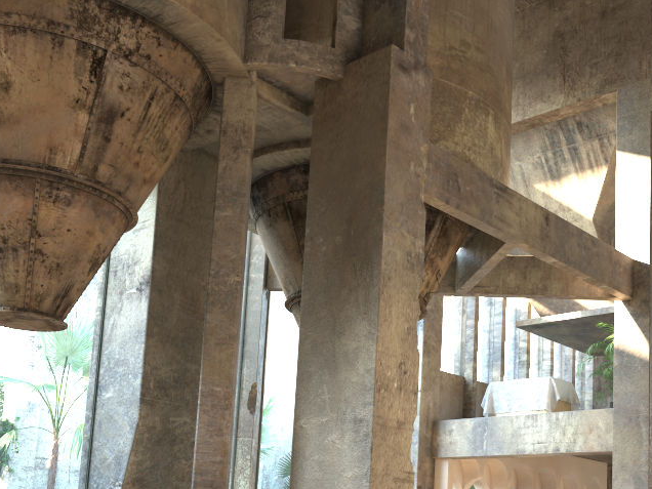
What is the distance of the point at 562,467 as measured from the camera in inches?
755

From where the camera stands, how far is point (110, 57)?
886cm

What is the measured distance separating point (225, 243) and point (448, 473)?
8.83 meters

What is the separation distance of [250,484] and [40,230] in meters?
6.46

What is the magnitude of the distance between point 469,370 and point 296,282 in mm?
6828

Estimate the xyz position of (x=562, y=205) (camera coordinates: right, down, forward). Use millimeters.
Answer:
(4459, -733, 17197)

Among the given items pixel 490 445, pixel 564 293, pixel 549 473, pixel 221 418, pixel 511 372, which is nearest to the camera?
pixel 221 418

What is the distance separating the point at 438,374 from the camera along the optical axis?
17.2 m

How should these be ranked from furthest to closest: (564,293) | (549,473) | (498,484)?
1. (549,473)
2. (498,484)
3. (564,293)

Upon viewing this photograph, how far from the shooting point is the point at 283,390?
57998 millimetres

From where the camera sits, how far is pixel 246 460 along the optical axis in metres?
13.9

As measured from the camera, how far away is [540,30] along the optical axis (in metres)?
17.1

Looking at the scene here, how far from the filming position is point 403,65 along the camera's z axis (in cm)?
937

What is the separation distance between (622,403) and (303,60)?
25.1 ft

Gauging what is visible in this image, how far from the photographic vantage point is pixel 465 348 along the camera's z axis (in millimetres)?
18086

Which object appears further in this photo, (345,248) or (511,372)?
(511,372)

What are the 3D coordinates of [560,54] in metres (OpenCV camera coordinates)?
(4.16, -3.30, 16.61)

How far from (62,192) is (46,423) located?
129 ft

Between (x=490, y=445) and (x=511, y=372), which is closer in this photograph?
(x=490, y=445)

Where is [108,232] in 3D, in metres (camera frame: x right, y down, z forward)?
(-2.17, -0.10, 9.37)

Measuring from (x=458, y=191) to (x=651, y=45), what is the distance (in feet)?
20.0

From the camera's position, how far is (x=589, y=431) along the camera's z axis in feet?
47.2
